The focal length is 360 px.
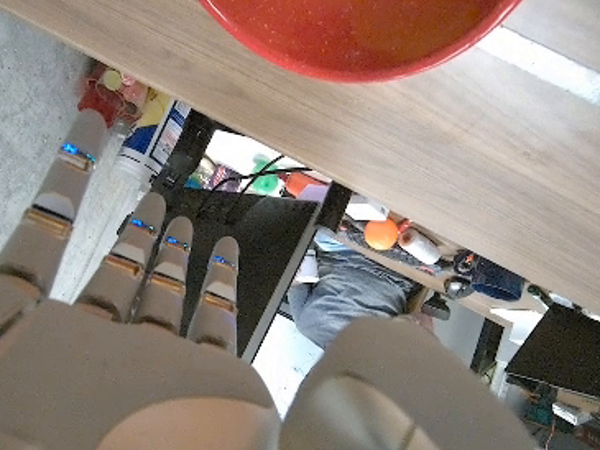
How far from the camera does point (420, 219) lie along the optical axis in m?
0.491

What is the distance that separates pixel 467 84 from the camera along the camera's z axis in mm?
279

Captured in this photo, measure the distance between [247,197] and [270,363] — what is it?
1.314 meters

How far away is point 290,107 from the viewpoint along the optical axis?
14.62 inches

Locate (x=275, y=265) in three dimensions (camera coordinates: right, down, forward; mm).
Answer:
(-48, 66, 645)

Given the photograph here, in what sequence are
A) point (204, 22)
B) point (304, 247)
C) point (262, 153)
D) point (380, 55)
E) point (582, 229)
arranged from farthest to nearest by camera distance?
point (262, 153) → point (304, 247) → point (582, 229) → point (204, 22) → point (380, 55)

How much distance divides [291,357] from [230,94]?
169.9cm

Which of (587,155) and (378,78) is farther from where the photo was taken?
(587,155)

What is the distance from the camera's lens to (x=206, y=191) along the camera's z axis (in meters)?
0.843

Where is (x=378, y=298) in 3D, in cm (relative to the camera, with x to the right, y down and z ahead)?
(29.3, 27.1, 153.2)

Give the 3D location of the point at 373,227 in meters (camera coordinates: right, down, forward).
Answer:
(0.166, 0.008, 0.936)

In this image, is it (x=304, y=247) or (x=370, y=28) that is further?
(x=304, y=247)

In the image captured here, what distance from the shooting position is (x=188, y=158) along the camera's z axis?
0.531 m

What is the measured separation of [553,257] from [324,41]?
360 mm

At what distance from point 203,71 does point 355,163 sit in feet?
0.616

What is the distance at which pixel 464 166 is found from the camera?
0.365 m

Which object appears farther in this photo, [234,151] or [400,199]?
[234,151]

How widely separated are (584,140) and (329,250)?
52.34 inches

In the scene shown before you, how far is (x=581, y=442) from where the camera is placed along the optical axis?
1958 millimetres

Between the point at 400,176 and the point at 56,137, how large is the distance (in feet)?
2.279

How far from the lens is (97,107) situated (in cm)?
68.4

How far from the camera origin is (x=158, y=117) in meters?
0.701

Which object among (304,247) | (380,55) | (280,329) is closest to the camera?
(380,55)
